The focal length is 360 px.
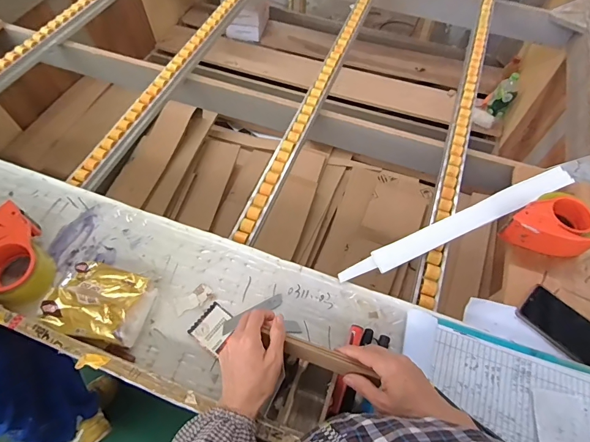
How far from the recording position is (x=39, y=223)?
64.9 cm

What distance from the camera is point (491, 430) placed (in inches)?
18.96

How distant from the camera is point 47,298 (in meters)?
0.538

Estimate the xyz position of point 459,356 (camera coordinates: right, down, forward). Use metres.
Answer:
(0.241, 0.199, 0.530)

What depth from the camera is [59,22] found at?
3.206ft

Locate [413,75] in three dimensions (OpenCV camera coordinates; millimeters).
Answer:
(612, -753, 1858)

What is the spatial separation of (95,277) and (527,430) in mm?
639

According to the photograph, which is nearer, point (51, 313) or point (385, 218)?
point (51, 313)

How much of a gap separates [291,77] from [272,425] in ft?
4.978

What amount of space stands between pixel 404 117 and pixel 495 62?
0.665 metres

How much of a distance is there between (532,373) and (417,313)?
17.2 centimetres

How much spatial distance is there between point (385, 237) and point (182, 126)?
2.826 feet

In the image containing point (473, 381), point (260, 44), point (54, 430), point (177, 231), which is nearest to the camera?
point (473, 381)

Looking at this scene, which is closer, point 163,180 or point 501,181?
point 501,181

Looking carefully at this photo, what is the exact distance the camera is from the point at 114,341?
529mm

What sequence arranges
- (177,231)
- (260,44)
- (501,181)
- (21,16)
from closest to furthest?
(177,231), (501,181), (21,16), (260,44)

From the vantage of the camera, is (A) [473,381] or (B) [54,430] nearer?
(A) [473,381]

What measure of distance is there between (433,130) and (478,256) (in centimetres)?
62.2

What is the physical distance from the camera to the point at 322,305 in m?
0.577

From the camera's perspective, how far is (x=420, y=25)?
6.505 ft

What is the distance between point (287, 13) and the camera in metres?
2.080

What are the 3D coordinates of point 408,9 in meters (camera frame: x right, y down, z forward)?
(0.427, -0.796, 1.350)

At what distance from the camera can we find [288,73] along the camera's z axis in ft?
5.552
